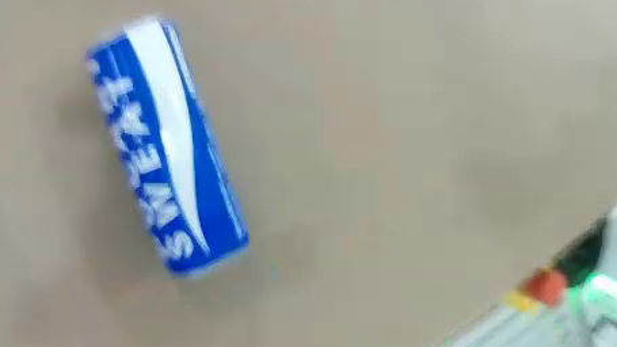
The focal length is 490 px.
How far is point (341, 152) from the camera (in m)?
0.321
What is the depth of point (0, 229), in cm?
24.7
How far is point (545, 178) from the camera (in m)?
0.405
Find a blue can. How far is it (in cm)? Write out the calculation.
Pixel: (147, 91)
Opposite edges: (122, 163), (211, 131)
Apparent size = sqrt((211 - 122)^2 + (163 - 131)^2) = 95 px
True size ≈ 4.9 cm
Distance from the camera = focal length * true size / apparent size = 490 * 4.9 / 95 = 25.3 cm
